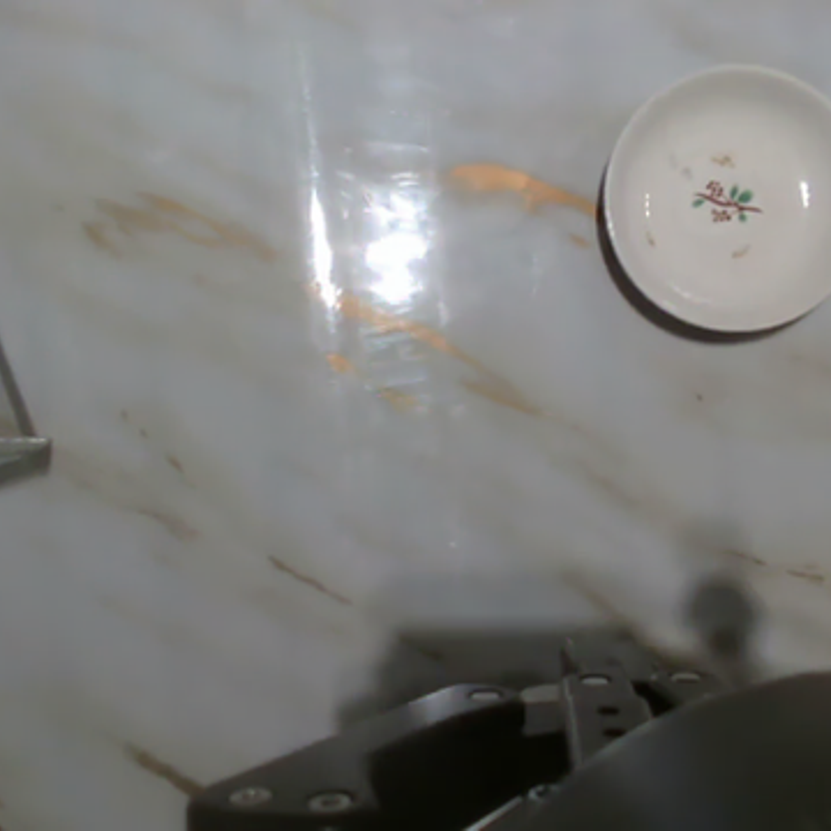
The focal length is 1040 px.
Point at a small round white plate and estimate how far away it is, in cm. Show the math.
Pixel: (739, 174)
Opposite edges: (736, 68), (736, 331)
Apparent size = 331 − 68 = 263 px
Physical size ≈ 10.6 cm
Depth = focal length × physical size / apparent size = 1040 × 10.6 / 263 = 41.9 cm
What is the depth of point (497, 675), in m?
0.419
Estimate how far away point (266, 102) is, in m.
0.416
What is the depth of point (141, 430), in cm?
41.4
